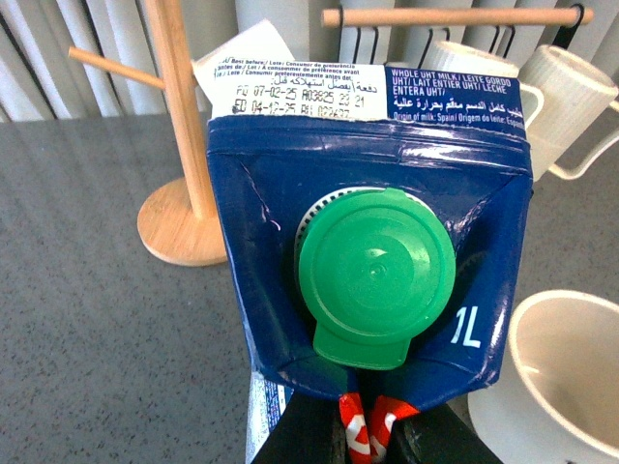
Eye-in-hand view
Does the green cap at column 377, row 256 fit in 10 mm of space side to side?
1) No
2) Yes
1)

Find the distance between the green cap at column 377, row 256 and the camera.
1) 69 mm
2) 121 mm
1)

